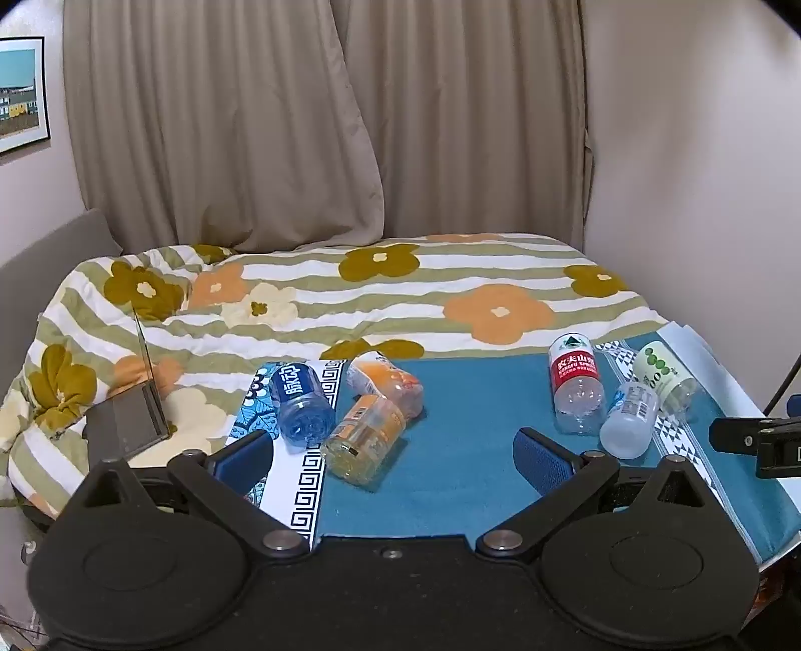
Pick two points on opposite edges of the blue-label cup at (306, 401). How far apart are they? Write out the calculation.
Real size ≈ 5.8 cm
Edges: (277, 415), (324, 393)
Size in pixels = √((324 − 277)² + (415 − 393)²) = 52 px
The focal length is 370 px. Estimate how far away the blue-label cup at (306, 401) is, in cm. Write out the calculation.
Distance = focal length × real size ÷ size in pixels = 370 × 5.8 ÷ 52 = 41.3 cm
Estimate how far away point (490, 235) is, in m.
1.430
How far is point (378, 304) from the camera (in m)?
1.024
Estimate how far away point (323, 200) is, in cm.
137.3
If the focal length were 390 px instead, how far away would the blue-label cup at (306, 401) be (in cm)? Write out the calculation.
Distance = focal length × real size ÷ size in pixels = 390 × 5.8 ÷ 52 = 43.5 cm
